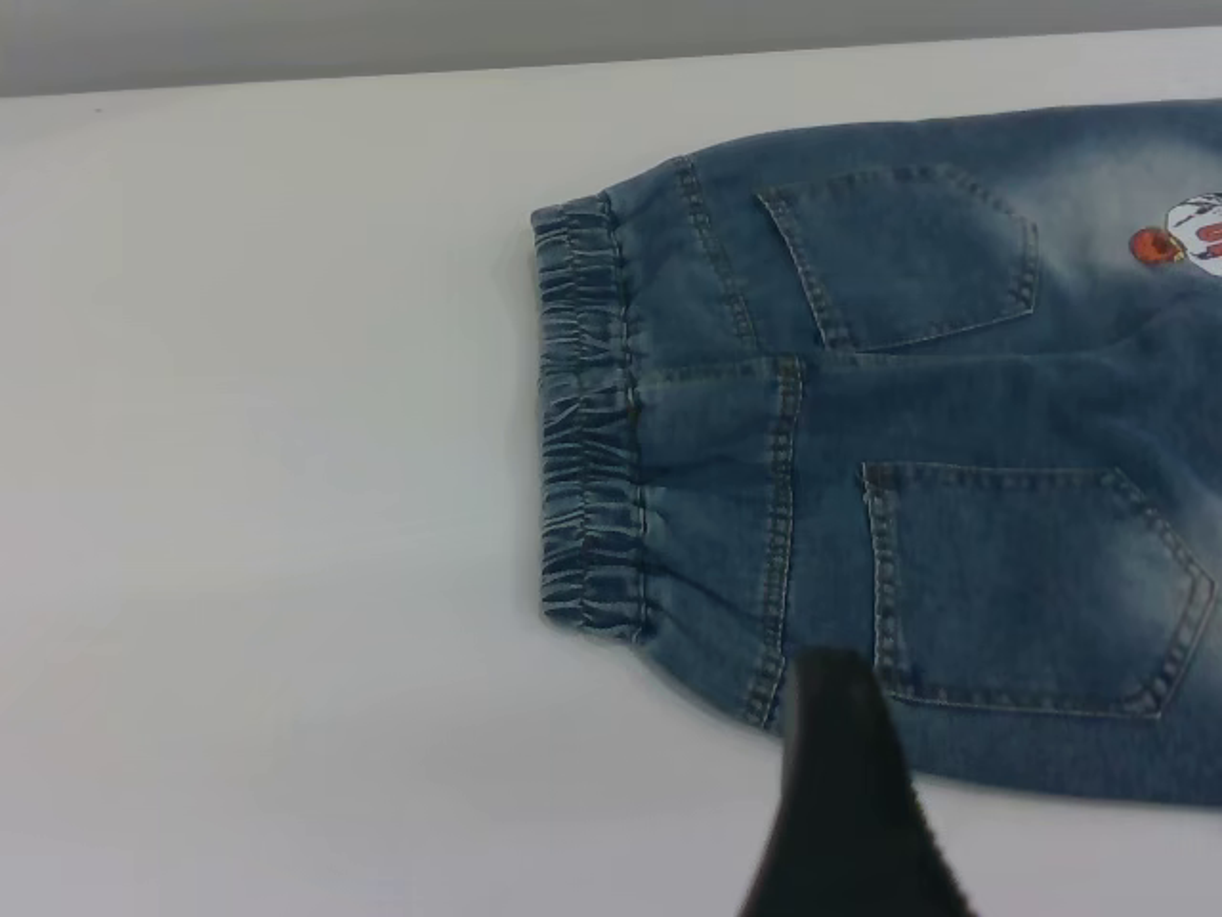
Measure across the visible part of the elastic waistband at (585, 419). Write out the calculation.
Real size ~ 4.2 cm
Edge pixels: (541, 420), (633, 418)
Size in the image = sqrt((633 - 541)**2 + (420 - 418)**2) = 92 px
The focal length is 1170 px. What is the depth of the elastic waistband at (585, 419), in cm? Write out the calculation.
Distance = focal length * real size / size in the image = 1170 * 4.2 / 92 = 53.4 cm
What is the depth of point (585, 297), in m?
0.581
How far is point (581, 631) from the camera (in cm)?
48.5
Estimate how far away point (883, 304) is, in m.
0.596
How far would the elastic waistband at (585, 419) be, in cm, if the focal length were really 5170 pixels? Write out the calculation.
Distance = focal length * real size / size in the image = 5170 * 4.2 / 92 = 236.0 cm
